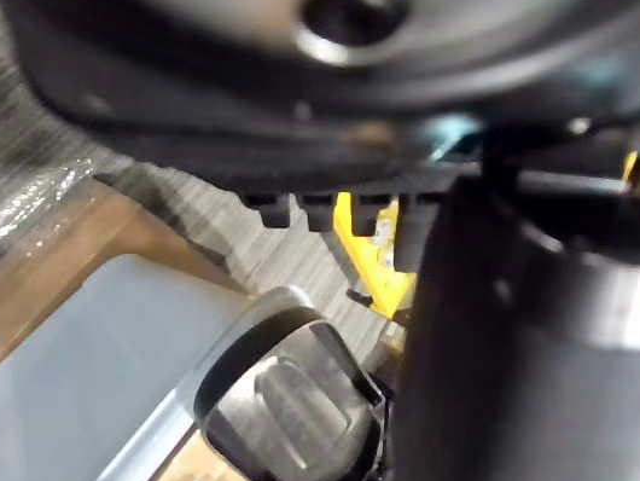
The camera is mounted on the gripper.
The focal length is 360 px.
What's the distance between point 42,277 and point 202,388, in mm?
418 millimeters.
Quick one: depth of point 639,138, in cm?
4.9 centimeters.
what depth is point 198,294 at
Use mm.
410 millimeters.
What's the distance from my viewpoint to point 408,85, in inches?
1.8 inches.
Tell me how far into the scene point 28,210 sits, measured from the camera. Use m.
0.630 meters.
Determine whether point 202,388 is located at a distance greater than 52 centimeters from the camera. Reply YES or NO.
NO.
